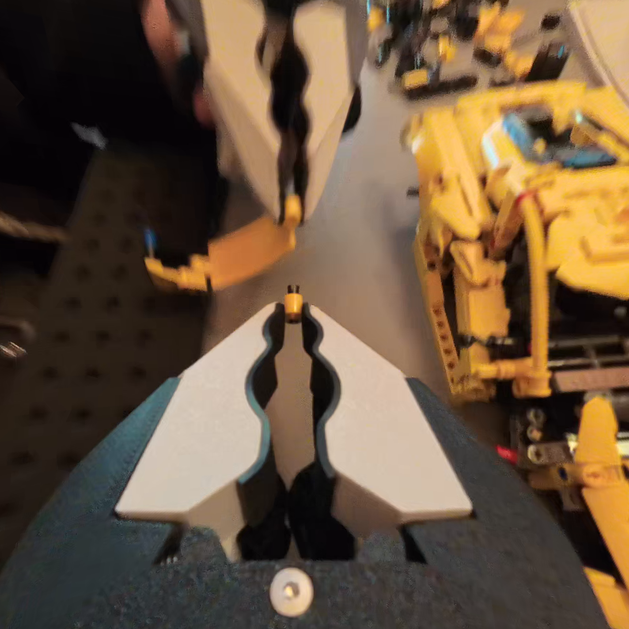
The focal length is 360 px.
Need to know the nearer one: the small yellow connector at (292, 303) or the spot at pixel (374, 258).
the small yellow connector at (292, 303)
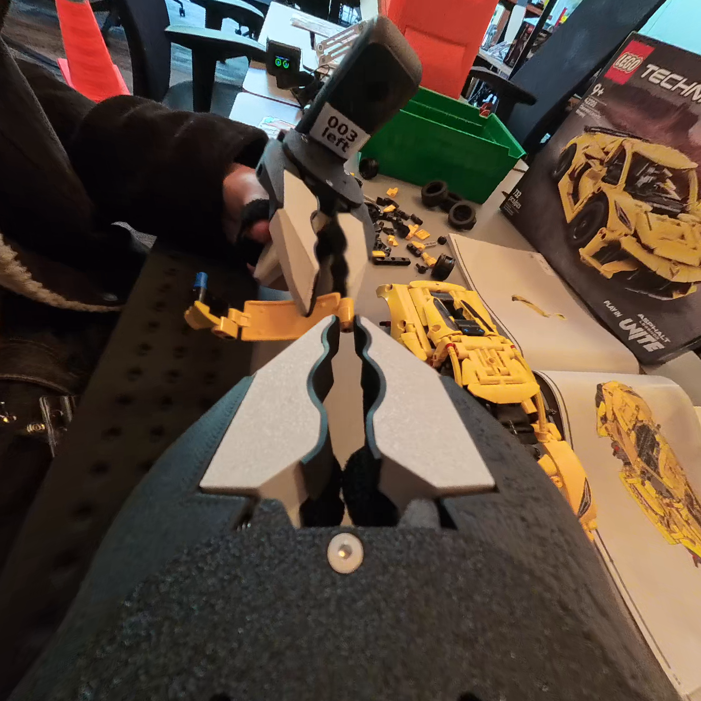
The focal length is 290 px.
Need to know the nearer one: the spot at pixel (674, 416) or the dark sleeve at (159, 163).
the dark sleeve at (159, 163)
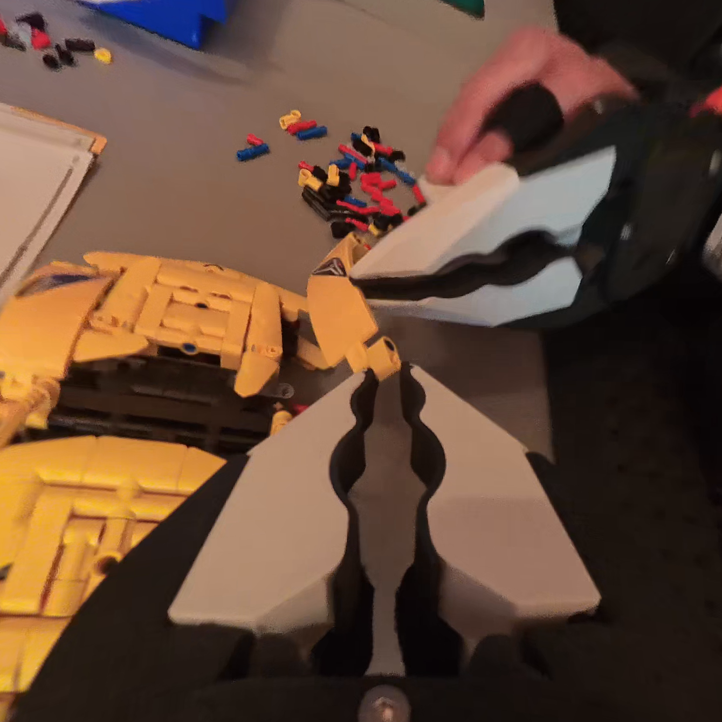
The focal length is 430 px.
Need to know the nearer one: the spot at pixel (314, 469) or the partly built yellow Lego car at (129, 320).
the spot at pixel (314, 469)
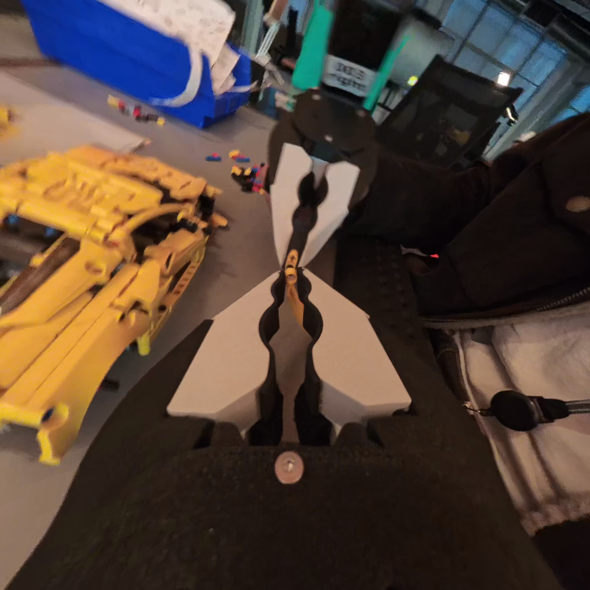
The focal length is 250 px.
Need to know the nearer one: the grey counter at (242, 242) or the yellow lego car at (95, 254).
the yellow lego car
